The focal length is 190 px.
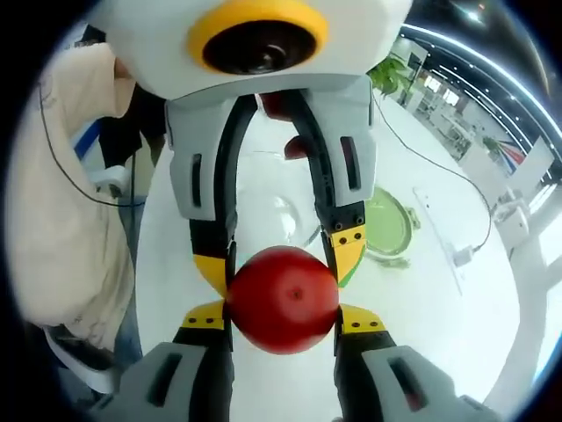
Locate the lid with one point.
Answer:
(386, 224)

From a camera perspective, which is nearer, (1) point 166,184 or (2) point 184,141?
(2) point 184,141

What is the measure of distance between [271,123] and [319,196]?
1.291 ft

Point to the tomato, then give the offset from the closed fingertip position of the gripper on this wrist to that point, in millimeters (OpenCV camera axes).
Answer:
(283, 299), offset (-15, -12, -36)

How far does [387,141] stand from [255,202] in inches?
19.20

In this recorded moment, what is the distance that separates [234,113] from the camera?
0.08 m

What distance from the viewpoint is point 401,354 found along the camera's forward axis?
49 millimetres

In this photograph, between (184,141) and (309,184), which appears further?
(309,184)

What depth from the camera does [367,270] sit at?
0.25 metres

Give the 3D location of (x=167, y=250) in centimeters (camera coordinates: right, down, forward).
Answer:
(-17.0, 4.5, 21.3)

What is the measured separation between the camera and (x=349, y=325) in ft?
0.26

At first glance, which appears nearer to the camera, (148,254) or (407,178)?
(148,254)

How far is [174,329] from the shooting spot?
0.524 ft

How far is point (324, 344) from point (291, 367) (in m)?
0.05

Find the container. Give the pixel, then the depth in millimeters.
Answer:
(285, 211), 286 millimeters

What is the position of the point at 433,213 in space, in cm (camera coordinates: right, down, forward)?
(35.6, -1.0, 36.8)

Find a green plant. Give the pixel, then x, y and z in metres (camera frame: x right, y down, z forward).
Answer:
[386,75], at (0.280, -0.416, 0.373)

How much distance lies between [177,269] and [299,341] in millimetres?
190

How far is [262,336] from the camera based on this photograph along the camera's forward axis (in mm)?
89

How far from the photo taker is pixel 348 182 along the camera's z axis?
0.325 ft

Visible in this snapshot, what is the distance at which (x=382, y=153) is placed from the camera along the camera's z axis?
456 mm
